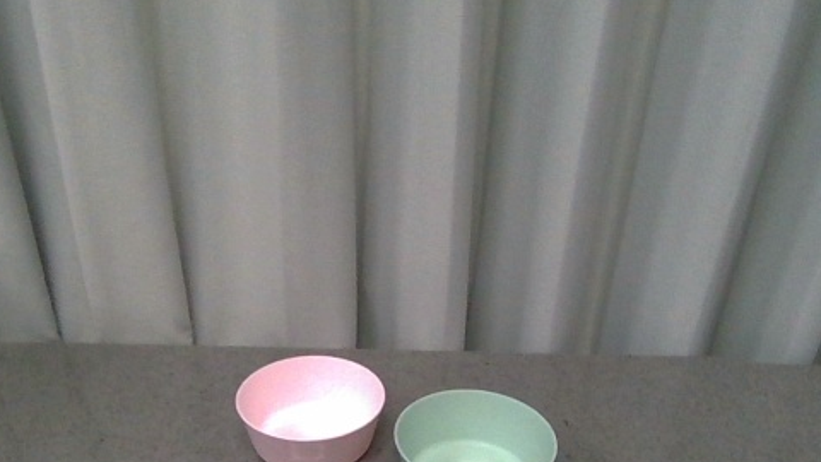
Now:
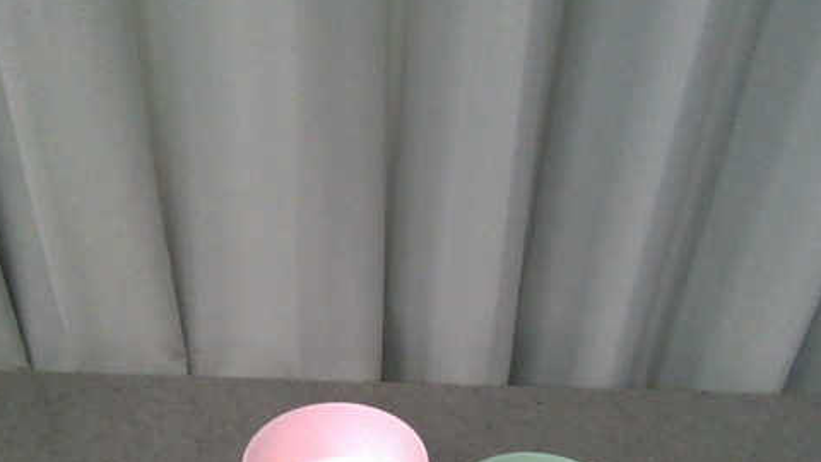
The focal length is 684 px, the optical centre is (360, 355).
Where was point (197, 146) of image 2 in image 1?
[201, 151]
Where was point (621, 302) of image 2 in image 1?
[555, 278]
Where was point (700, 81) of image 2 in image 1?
[603, 94]
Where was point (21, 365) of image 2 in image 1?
[53, 338]
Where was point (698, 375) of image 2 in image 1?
[628, 344]
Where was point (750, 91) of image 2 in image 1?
[650, 102]
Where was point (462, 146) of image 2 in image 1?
[415, 148]
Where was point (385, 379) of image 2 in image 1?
[359, 346]
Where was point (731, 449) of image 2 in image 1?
[644, 397]
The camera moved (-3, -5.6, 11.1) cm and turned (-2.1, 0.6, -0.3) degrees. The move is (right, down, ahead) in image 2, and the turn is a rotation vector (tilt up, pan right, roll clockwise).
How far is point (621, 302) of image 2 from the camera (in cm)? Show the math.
Same point in image 1: (555, 278)
Lens distortion: small
Corrected for the turn = (555, 278) rotated by (2.1, -0.6, 0.3) degrees = (549, 254)
Shift in x = 549 − 621 = -72 px
Pixels from centre = 549 − 360 = 189 px
Depth = (focal length × move right − pixels from centre × move ahead) ÷ shift = (684 × (-3) − 189 × 11.1) ÷ (-72) = (-2052 − 2097.9) ÷ (-72) = -4149.9 ÷ (-72) = 57.6 cm
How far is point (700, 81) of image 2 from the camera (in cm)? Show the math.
Same point in image 1: (603, 94)
Lens distortion: small
Corrected for the turn = (603, 94) rotated by (2.1, -0.6, 0.3) degrees = (600, 67)
Shift in x = 600 − 700 = -100 px
Pixels from centre = 600 − 360 = 240 px
Depth = (focal length × move right − pixels from centre × move ahead) ÷ shift = (684 × (-3) − 240 × 11.1) ÷ (-100) = (-2052 − 2664) ÷ (-100) = -4716 ÷ (-100) = 47.2 cm
